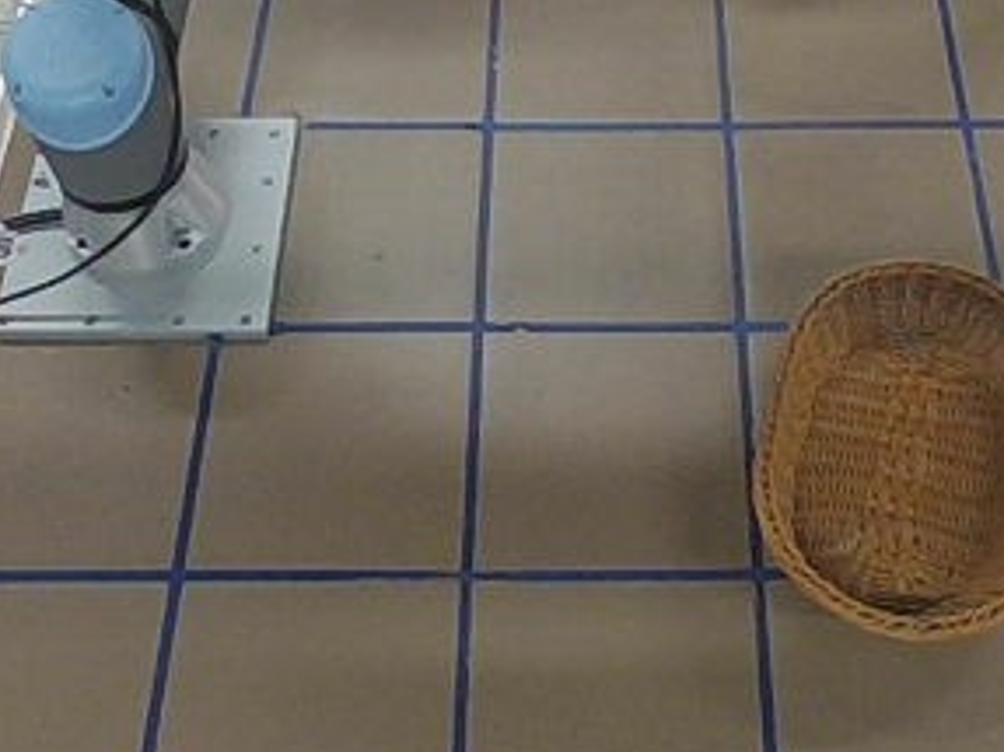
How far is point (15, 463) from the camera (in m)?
1.118
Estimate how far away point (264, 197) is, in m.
1.242
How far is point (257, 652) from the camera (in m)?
1.033
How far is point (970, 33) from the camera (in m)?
1.358
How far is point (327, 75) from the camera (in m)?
1.332
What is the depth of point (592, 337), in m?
1.179
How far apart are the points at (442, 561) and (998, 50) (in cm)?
78.9
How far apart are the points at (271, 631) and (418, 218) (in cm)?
42.3
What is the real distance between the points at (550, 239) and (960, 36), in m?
0.497
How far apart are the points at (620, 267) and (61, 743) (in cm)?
62.4
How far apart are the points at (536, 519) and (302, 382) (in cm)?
25.3
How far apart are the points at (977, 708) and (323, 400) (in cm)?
60.9
